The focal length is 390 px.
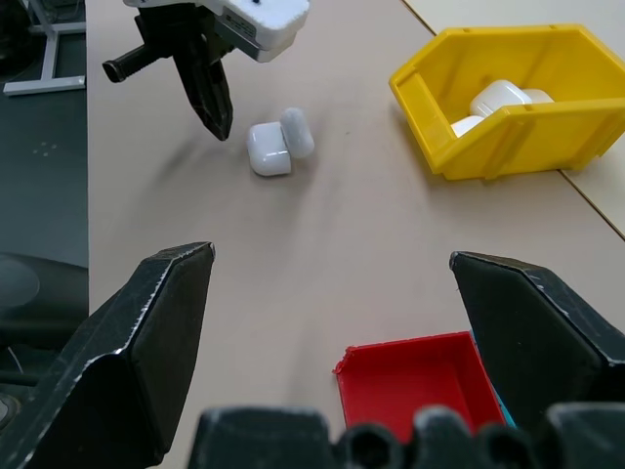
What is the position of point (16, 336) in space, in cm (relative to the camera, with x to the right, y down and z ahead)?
(-27.4, 9.8, 36.0)

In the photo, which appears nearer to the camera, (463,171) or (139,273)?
(139,273)

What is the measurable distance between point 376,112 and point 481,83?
10.1 centimetres

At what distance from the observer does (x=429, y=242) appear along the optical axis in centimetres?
27.8

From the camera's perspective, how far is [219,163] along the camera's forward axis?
12.32 inches

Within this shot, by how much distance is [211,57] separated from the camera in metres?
0.260

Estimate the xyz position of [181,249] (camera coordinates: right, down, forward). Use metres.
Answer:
(-0.030, 0.004, 0.093)

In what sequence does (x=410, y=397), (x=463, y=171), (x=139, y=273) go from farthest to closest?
(x=463, y=171) → (x=410, y=397) → (x=139, y=273)

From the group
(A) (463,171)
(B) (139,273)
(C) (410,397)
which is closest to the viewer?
(B) (139,273)

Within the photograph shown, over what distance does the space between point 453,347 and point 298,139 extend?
0.180 metres

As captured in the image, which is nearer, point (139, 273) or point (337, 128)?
point (139, 273)

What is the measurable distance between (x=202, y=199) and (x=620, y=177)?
35.7 cm

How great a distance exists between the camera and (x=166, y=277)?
0.231 ft

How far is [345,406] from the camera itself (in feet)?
0.674

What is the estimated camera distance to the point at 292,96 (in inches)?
14.45

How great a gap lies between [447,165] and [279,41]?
0.151 m

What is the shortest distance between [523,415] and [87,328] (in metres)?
0.079

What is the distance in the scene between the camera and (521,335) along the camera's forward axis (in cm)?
7.2

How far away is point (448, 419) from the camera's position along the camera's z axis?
0.054 meters

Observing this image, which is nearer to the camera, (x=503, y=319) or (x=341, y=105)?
(x=503, y=319)

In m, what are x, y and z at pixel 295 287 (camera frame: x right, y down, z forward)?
(-0.007, 0.036, 0.251)

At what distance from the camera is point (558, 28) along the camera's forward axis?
0.336 metres
